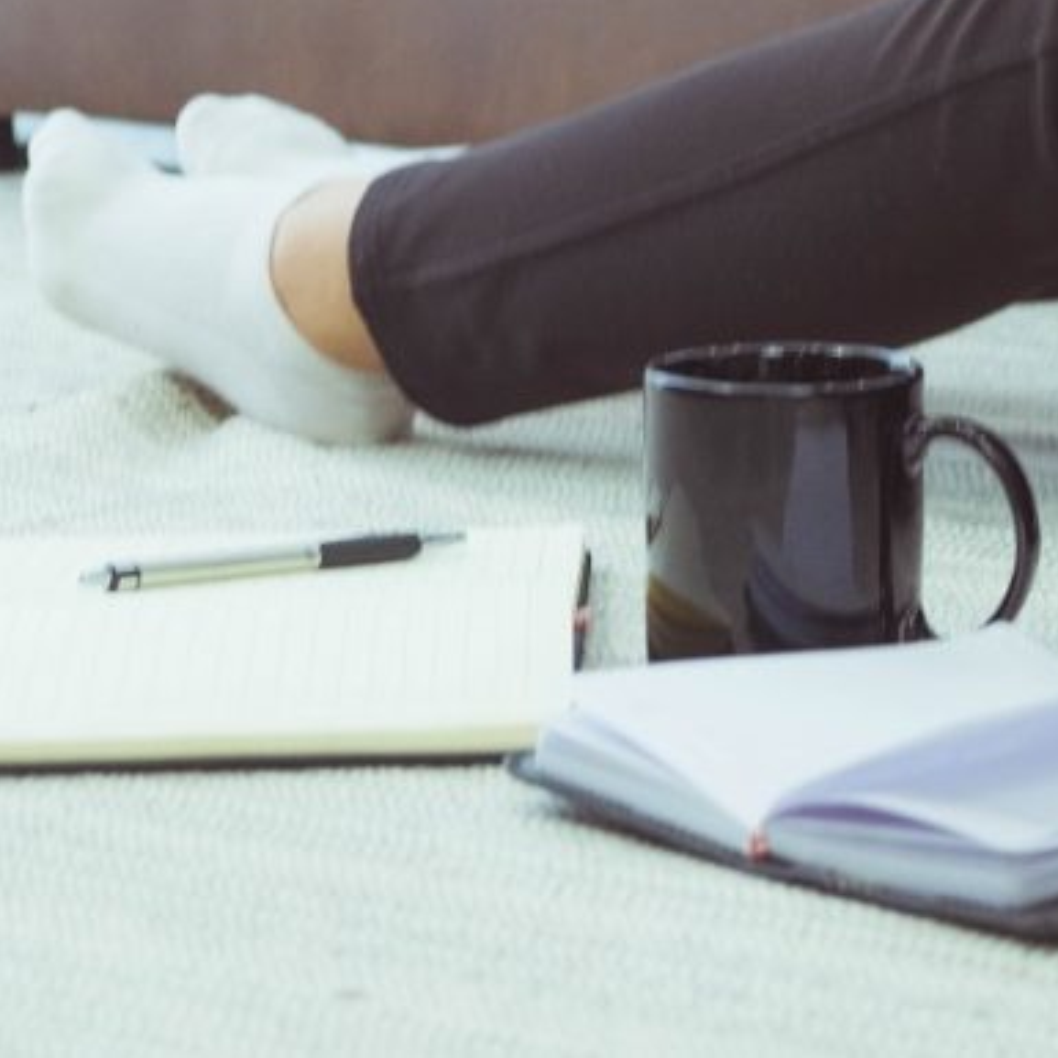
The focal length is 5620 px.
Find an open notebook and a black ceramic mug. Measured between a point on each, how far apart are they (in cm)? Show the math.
Open notebook: pixel (1020, 779), depth ≈ 152.9 cm
Black ceramic mug: pixel (798, 498), depth ≈ 164.5 cm
Gap in the image plane ≈ 9.8 cm
Depth gap = 164.5 - 152.9 = 11.6 cm
Straight-line distance = √(gap in the image plane² + depth gap²) = √(9.8² + 11.6²) = 15.2 cm
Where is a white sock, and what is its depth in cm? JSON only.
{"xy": [190, 278], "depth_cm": 207.3}
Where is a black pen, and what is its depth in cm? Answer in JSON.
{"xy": [270, 561], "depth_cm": 176.2}
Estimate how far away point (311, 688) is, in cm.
166.8
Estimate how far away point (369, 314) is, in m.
1.999
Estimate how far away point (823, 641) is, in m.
1.655
